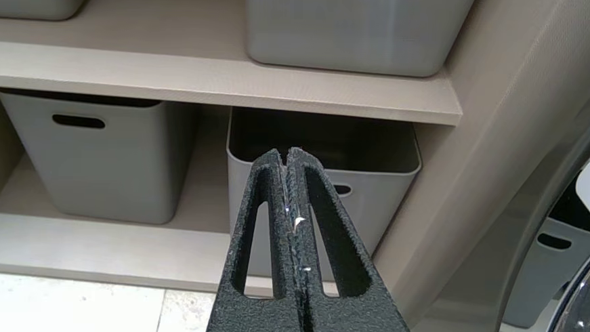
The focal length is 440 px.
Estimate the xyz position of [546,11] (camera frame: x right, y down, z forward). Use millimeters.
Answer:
(199, -123, 377)

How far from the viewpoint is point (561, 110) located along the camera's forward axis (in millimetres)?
419

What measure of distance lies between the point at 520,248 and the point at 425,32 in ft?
0.774

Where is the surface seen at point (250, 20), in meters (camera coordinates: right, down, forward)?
(-0.050, -0.157, 0.478)

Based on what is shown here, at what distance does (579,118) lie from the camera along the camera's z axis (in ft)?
1.138

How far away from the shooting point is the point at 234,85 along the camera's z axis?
0.486 m

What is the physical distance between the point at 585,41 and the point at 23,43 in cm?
56.4

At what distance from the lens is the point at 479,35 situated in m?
0.475

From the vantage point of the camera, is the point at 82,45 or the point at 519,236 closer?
the point at 519,236

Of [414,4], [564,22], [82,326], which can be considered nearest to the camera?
[564,22]

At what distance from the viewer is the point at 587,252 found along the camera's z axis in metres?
0.298

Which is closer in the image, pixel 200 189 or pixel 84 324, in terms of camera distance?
pixel 84 324

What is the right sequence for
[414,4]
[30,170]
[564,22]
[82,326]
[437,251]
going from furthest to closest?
[30,170]
[82,326]
[437,251]
[414,4]
[564,22]

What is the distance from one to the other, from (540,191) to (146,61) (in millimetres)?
412

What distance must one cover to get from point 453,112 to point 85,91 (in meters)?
0.404

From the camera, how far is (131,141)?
0.649 m

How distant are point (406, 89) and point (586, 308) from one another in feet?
0.951

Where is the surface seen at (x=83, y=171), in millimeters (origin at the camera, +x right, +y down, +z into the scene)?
(-355, 9, 704)

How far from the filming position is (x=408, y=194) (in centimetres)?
63.5

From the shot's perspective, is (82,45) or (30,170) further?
(30,170)

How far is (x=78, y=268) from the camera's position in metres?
0.744

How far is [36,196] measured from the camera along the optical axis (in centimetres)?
82.7

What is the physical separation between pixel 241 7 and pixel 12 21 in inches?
11.65
